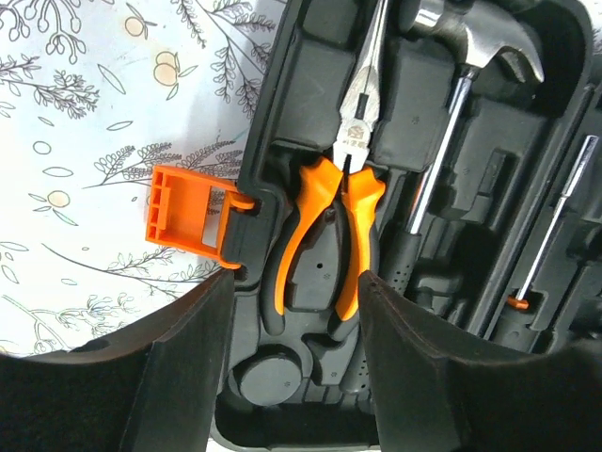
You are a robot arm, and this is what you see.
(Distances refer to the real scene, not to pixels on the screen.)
est. distance pixel (515, 234) to pixel (218, 172) = 15.7 centimeters.
pixel (398, 300) range from camera = 10.7 centimeters.
pixel (84, 221) depth estimate = 16.8 centimeters.
closest to lens, pixel (196, 72) or pixel (515, 234) = Pixel (196, 72).
direct distance pixel (398, 300)–pixel (402, 368) = 2.5 centimeters.
pixel (501, 337) observed depth = 22.1 centimeters.
distance camera to pixel (218, 172) = 17.5 centimeters.
